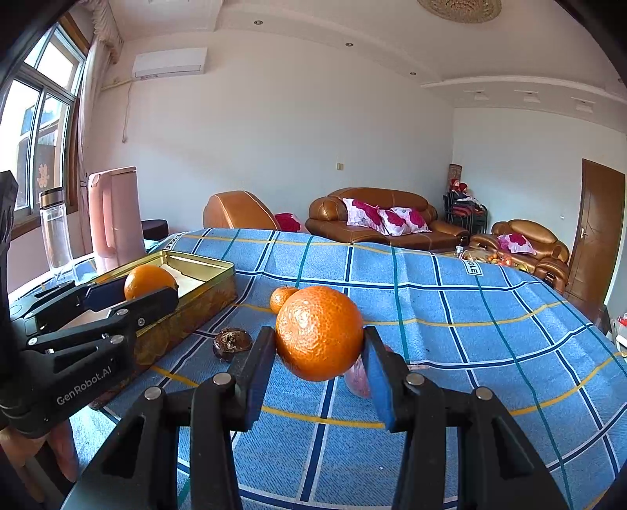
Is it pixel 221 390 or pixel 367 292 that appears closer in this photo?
pixel 221 390

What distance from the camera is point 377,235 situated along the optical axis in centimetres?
226.8

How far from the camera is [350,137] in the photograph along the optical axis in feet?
8.987

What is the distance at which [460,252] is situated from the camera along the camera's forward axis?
160.3 centimetres

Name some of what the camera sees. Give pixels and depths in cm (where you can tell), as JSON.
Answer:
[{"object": "dark fruit", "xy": [231, 343], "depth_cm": 22.5}, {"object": "clear bottle", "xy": [55, 231]}]

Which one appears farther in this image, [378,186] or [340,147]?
[378,186]

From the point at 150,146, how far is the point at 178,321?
252.3cm

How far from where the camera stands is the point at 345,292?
0.369m

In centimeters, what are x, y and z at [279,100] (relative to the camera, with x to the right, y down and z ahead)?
(-41.7, -190.4, 219.5)

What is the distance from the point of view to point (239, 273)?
40.5cm

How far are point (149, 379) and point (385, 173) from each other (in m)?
3.506

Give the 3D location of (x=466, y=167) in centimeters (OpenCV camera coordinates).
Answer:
(270.3, -184.4, 344.9)

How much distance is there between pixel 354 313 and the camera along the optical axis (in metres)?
0.109

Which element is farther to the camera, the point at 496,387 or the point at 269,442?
the point at 496,387

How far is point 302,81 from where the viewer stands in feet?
7.202

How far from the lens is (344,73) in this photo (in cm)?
234.6

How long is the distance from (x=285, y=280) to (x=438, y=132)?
4.422 m

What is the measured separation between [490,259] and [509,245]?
135.0cm
